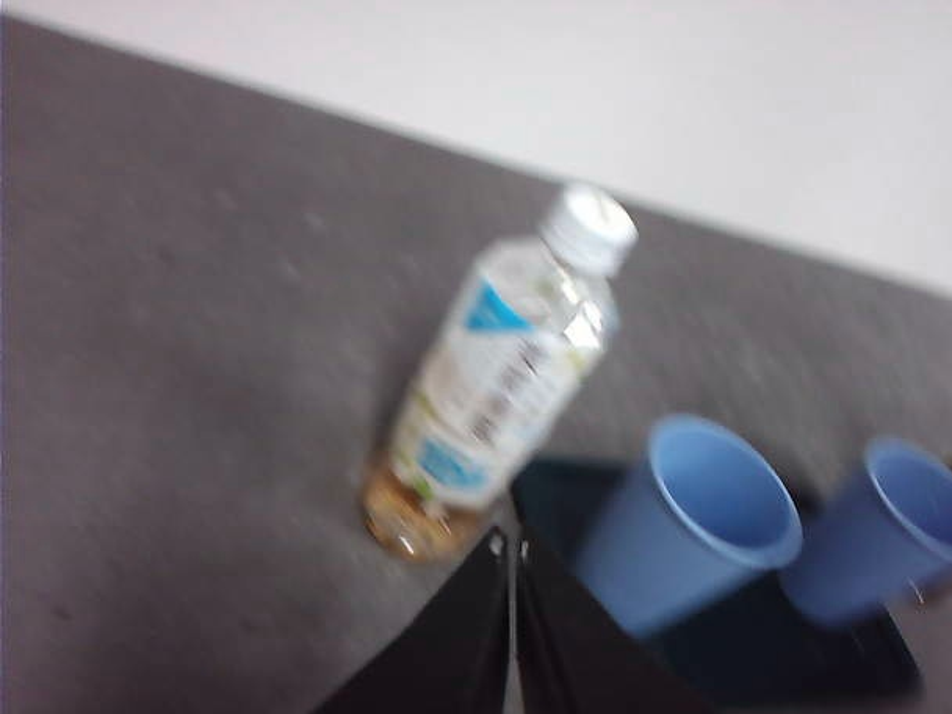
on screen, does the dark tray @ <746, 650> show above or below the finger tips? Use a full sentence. The dark tray @ <746, 650> appears below the finger tips in the 2D image.
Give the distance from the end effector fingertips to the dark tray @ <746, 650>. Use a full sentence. The distance from the fingertips to the dark tray @ <746, 650> is 35.4 centimetres.
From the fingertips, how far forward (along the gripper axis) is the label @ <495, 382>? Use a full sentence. The forward distance from the fingertips along the gripper's axis to the label @ <495, 382> is 16.5 centimetres.
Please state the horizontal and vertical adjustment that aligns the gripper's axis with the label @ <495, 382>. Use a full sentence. The sideways and vertical offset from the gripper's axis to the label @ <495, 382> is 0.8 centimetres left and 3.2 centimetres down.
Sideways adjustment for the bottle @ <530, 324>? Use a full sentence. The left/right gap between the gripper fingers and the bottle @ <530, 324> measures 0.6 centimetres right.
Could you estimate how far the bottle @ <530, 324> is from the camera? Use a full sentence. The z-distance from the camera to the bottle @ <530, 324> is 27.3 centimetres.
